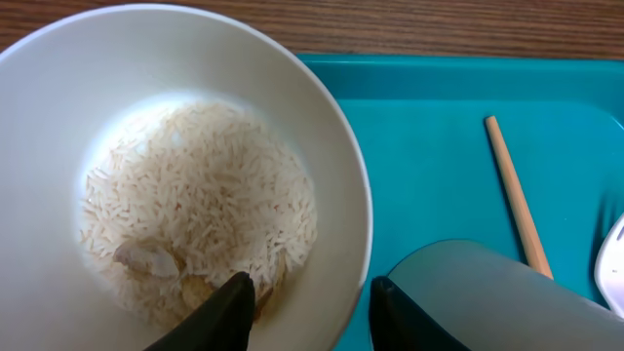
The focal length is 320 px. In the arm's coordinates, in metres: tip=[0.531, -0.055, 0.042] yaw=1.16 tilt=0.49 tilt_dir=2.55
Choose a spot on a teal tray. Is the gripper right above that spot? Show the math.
Teal tray: pixel (416, 101)
Where the gripper would land: (304, 268)
Gap right in the picture ≈ 0.050 m
Gap up in the picture ≈ 0.069 m
Picture right, in the arm's axes = (cos(yaw), sin(yaw)) = (cos(1.16), sin(1.16)) = (0.399, 0.917)
Picture up, in the arm's axes = (-sin(yaw), cos(yaw)) = (-0.917, 0.399)
Move = gap right × picture right + gap up × picture up = 0.050 × (0.399, 0.917) + 0.069 × (-0.917, 0.399) = (-0.043, 0.073) m
New position = tip + move = (0.531, -0.055) + (-0.043, 0.073) = (0.488, 0.018) m
Distance to move = √((-0.043)² + 0.073²) = 0.085 m
Lined up (within 0.02 m)? 0.085 ≥ 0.02, so no
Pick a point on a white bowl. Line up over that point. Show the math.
White bowl: pixel (122, 57)
Where the gripper would land: (304, 268)
Gap right in the picture ≈ -0.060 m
Gap up in the picture ≈ 0.071 m
Picture right, in the arm's axes = (cos(yaw), sin(yaw)) = (cos(1.16), sin(1.16)) = (0.399, 0.917)
Picture up, in the arm's axes = (-sin(yaw), cos(yaw)) = (-0.917, 0.399)
Move = gap right × picture right + gap up × picture up = -0.060 × (0.399, 0.917) + 0.071 × (-0.917, 0.399) = (-0.089, -0.027) m
New position = tip + move = (0.531, -0.055) + (-0.089, -0.027) = (0.442, -0.082) m
Distance to move = √((-0.089)² + (-0.027)²) = 0.093 m
Already lined up (within 0.02 m)? 0.093 ≥ 0.02, so no
